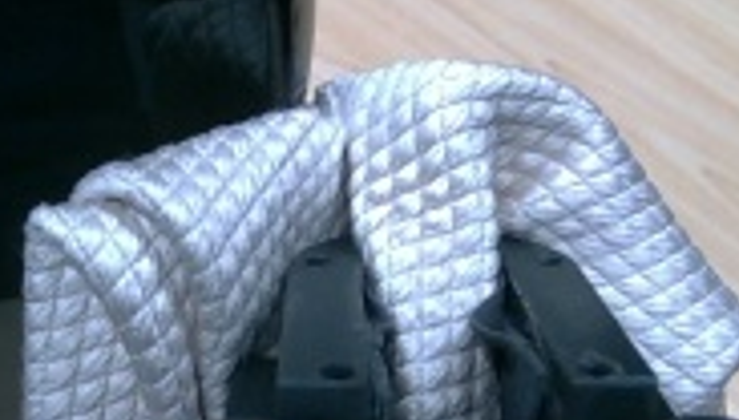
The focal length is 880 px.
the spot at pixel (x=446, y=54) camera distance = 360 mm
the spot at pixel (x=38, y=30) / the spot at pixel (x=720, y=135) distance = 299 mm
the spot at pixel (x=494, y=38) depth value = 369 mm
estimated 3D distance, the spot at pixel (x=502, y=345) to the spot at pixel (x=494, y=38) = 295 mm
